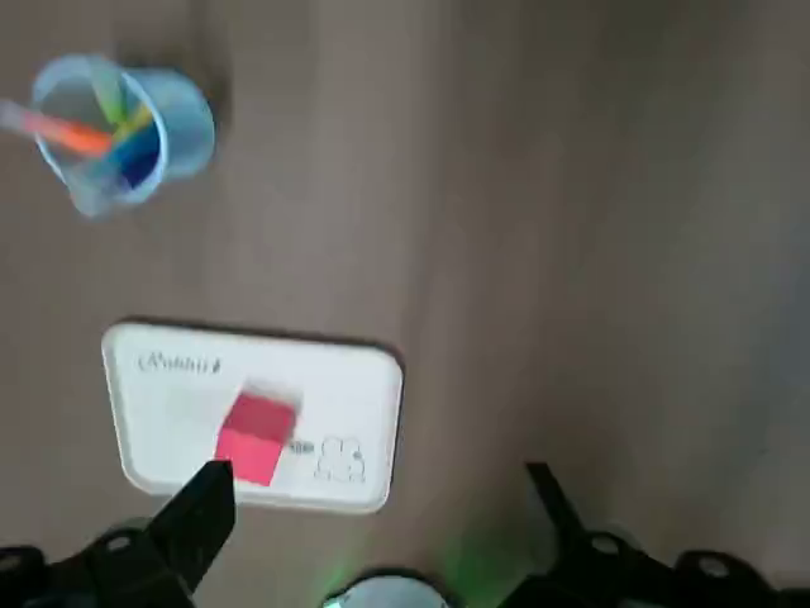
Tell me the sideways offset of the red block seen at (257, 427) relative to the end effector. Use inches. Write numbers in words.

left: six inches

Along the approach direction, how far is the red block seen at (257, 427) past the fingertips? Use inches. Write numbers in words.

twelve inches

